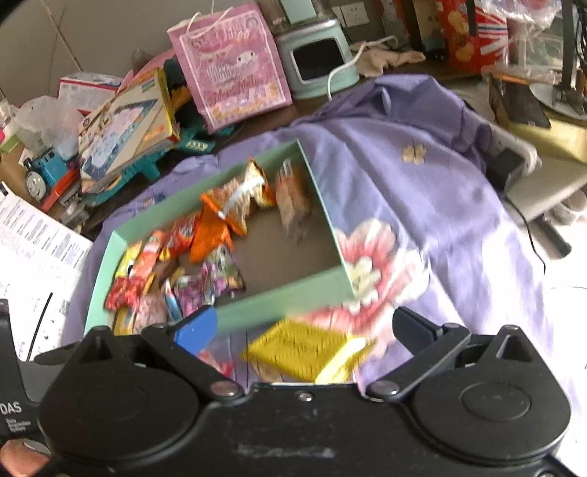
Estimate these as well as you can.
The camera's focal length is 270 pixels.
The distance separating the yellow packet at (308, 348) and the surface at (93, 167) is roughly 70 cm.
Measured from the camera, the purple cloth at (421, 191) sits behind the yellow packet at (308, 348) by 12 cm.
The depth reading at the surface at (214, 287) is 29 cm.
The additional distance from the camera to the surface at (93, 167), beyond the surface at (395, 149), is 15 cm.
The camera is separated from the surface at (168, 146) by 56 cm.
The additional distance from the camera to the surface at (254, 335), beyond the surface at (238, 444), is 24 cm.
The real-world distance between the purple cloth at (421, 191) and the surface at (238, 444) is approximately 35 cm.
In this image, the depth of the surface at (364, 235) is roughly 31 cm.
